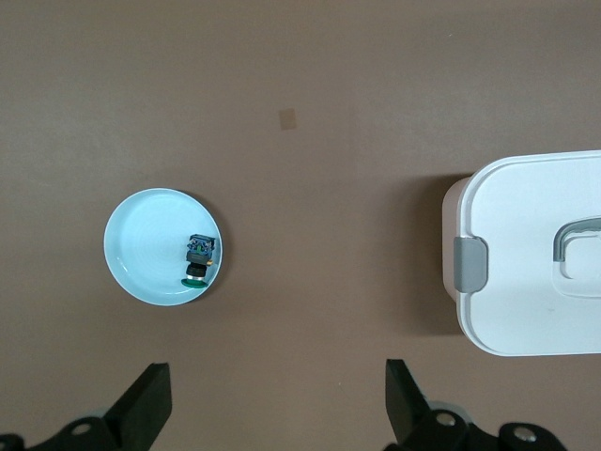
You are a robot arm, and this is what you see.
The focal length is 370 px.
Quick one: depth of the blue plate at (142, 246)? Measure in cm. Around 58.0 cm.
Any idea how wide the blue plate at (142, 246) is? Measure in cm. 18.7 cm
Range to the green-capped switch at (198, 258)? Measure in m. It's 0.550 m away.
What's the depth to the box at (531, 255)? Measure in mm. I'd say 416 mm.
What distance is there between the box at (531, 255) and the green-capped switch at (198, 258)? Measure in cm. I'd say 44.1 cm.
